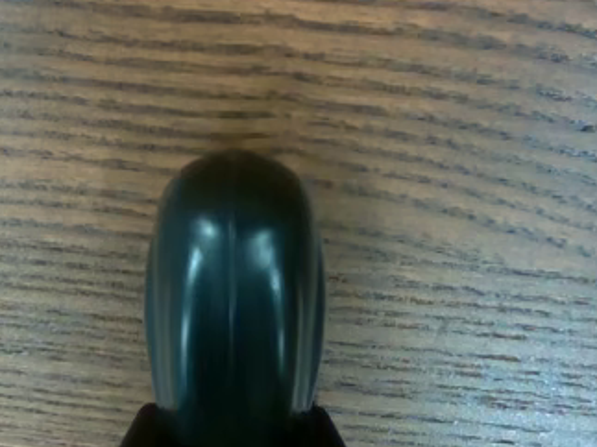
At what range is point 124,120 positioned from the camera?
0.081m

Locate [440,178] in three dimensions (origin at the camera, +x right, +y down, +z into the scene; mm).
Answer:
(20, -6, 87)

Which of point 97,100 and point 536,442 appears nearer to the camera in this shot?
point 97,100

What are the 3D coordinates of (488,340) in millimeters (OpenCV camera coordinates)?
(29, 18, 95)

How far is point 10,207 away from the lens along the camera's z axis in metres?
0.084

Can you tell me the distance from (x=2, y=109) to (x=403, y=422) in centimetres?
7.8

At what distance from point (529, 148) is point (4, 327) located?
8.2cm

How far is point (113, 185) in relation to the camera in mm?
84

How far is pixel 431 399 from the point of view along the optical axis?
0.322ft

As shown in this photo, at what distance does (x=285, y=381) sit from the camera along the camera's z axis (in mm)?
79

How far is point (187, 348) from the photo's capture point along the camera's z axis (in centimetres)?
7.7

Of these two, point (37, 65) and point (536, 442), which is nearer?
point (37, 65)

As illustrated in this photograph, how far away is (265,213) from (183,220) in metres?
0.010

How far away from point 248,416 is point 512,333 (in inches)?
1.71

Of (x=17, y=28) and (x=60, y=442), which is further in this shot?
(x=60, y=442)

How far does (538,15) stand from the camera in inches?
3.17

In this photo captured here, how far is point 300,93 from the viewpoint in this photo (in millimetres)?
81

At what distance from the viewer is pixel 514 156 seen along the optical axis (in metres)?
0.086

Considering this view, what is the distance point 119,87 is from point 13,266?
0.106 ft

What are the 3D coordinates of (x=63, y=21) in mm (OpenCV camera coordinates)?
(-31, -27, 76)
